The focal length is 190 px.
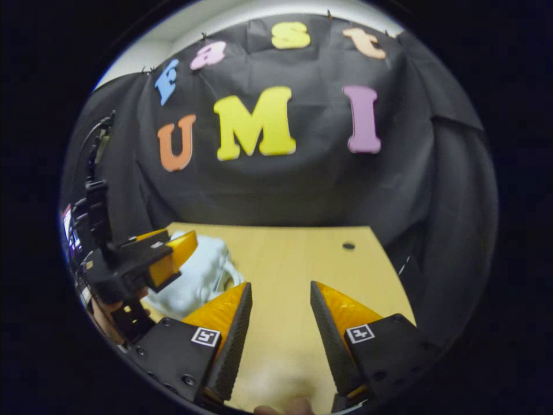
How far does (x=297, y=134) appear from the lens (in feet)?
2.161

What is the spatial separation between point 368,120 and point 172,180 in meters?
1.020

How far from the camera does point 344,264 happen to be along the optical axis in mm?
530

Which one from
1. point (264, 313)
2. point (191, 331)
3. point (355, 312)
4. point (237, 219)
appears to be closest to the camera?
point (191, 331)

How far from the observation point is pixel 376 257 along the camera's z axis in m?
0.539

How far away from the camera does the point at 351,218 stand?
75.6cm

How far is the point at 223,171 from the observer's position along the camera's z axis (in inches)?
31.16

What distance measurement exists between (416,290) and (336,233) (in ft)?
2.213

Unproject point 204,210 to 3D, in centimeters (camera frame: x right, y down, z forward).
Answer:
(-37.3, 1.8, 90.0)

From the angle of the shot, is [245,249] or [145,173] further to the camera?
[145,173]

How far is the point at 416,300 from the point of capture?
2.198 ft

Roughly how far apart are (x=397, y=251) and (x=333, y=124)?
77.9 centimetres

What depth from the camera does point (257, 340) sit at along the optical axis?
302 mm

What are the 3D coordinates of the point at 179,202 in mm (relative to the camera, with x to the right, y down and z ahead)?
(-546, -33, 926)

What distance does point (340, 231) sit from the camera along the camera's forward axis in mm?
735

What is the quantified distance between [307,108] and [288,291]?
2.373 ft

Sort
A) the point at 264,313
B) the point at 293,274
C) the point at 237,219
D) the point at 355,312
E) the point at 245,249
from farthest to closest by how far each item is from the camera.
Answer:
the point at 237,219 → the point at 245,249 → the point at 293,274 → the point at 264,313 → the point at 355,312

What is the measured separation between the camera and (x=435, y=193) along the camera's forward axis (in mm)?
630

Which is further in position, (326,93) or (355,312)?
(326,93)

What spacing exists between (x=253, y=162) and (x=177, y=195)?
0.510 m

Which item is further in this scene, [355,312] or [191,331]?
[355,312]

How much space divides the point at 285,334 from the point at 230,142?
31.68 inches

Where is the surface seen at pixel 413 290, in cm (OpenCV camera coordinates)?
(78.5, 53.5, 72.1)
